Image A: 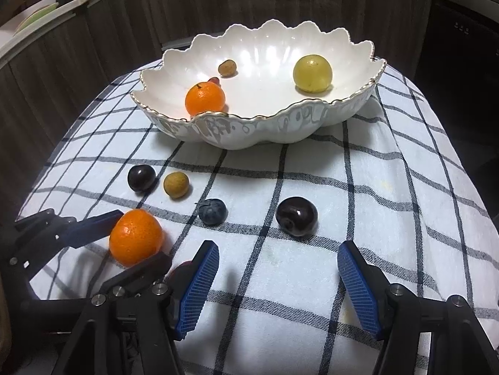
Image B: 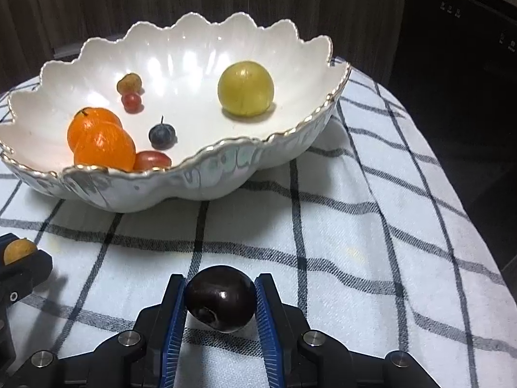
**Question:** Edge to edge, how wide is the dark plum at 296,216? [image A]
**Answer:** 29 millimeters.

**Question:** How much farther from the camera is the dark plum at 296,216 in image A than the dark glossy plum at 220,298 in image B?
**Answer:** 41 millimeters.

